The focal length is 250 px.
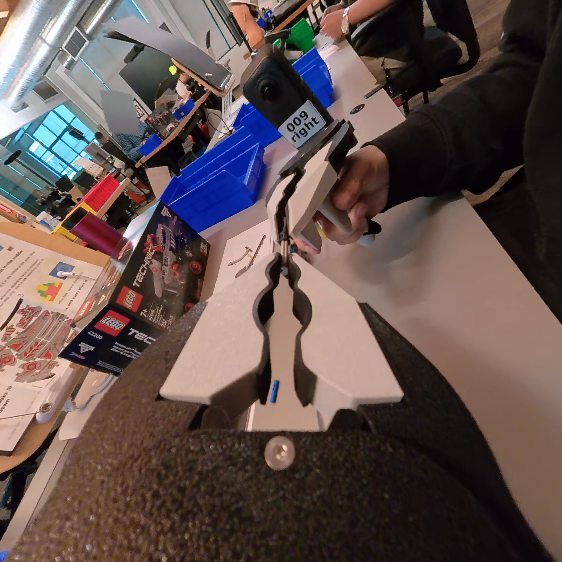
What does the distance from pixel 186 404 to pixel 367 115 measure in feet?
2.08

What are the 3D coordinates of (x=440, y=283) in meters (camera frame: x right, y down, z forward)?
(0.158, 0.003, 0.247)

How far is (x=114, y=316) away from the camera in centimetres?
32.9

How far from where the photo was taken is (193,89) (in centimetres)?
404.3

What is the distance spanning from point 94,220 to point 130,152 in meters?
3.46

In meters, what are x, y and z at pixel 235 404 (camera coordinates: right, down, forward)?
(-0.013, 0.034, 0.069)

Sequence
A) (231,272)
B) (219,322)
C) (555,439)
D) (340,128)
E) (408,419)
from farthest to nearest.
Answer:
(231,272) → (340,128) → (555,439) → (219,322) → (408,419)

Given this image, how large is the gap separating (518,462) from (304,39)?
171.1 cm

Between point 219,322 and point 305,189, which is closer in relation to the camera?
point 219,322

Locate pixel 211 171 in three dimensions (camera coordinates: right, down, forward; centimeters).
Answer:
(-20.5, -32.2, 73.2)

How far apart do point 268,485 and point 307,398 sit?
30 millimetres

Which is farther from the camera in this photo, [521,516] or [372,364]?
[372,364]

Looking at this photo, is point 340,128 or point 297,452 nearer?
point 297,452

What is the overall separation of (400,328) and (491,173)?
21.4 cm

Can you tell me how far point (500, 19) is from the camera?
179.3 cm

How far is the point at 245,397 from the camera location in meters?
0.07

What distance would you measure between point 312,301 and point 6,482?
2.37m

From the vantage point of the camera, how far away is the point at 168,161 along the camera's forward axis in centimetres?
327.8

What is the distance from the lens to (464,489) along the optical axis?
1.81 inches

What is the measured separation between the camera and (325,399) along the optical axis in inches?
2.70

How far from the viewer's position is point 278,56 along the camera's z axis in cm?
20.4

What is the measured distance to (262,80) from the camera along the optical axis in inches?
8.50

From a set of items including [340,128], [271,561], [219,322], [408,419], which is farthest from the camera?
[340,128]
